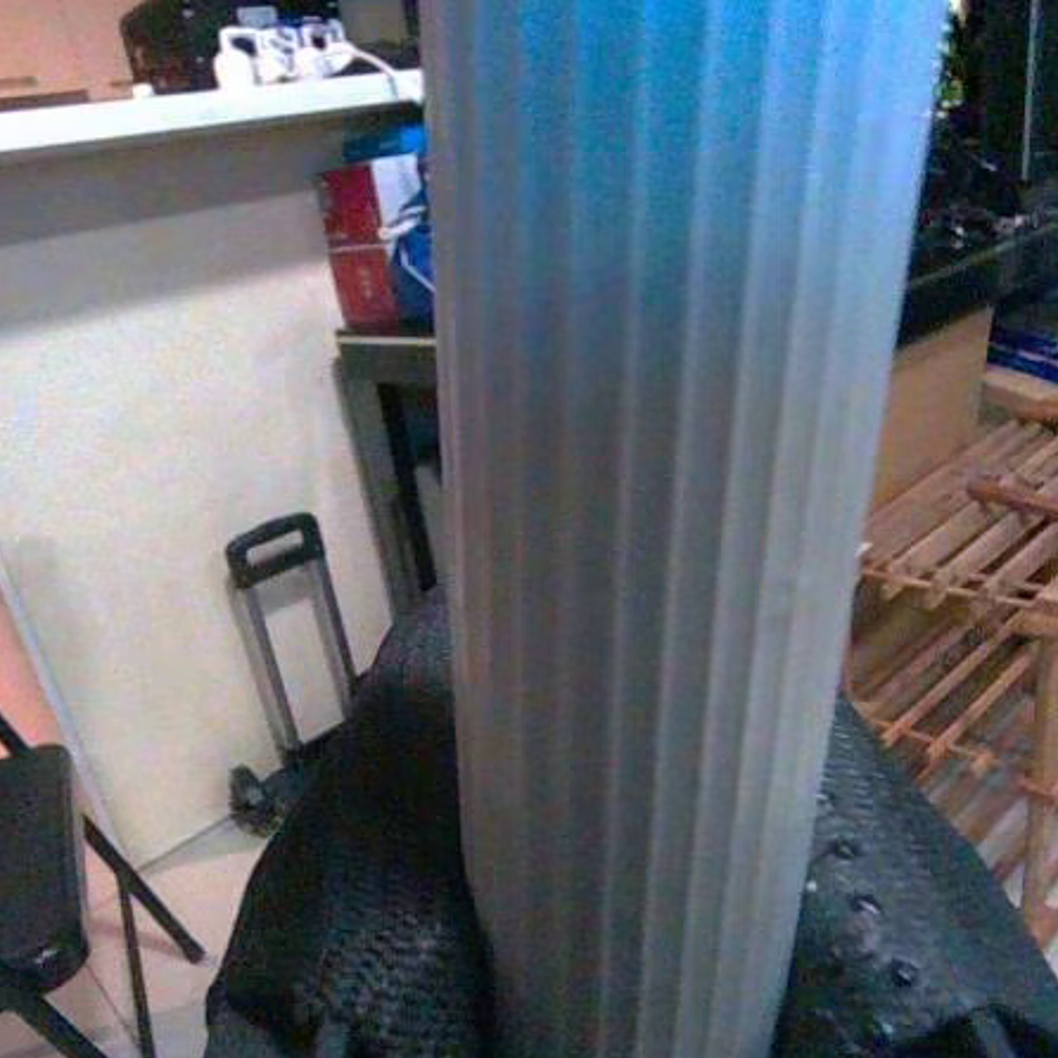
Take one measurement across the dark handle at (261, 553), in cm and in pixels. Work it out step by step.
True size ≈ 13.8 cm
Opposite edges: (230, 566), (318, 531)
Size in pixels = √((318 − 230)² + (566 − 531)²) = 95 px
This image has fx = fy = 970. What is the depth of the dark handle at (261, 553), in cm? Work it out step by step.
Depth = focal length × true size / size in pixels = 970 × 13.8 / 95 = 140.9 cm
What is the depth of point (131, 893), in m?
1.146
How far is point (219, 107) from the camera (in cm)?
108.7
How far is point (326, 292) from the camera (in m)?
1.409
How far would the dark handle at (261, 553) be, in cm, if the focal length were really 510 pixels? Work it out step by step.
Depth = focal length × true size / size in pixels = 510 × 13.8 / 95 = 74.1 cm
